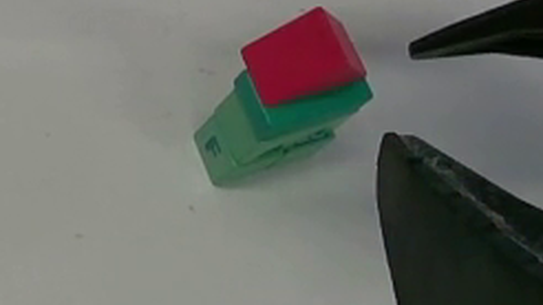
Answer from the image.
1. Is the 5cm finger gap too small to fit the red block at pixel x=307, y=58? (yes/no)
no
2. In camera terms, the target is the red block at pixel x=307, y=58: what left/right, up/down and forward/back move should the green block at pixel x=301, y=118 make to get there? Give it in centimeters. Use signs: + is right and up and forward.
(0.1, 2.7, -1.5)
